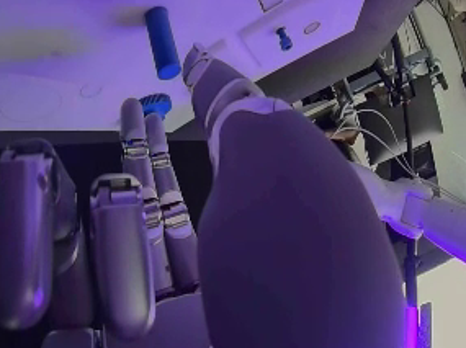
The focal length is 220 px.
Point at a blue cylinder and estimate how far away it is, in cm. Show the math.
Pixel: (162, 41)
Edges: (154, 7), (170, 77)
Apparent span = sqrt((170 - 154)**2 + (77 - 7)**2) = 72 px
True span ~ 4.5 cm
Distance from the camera = focal length * true span / apparent span = 220 * 4.5 / 72 = 13.8 cm
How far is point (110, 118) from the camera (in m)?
0.279
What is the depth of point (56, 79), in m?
0.162
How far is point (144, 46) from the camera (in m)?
0.179
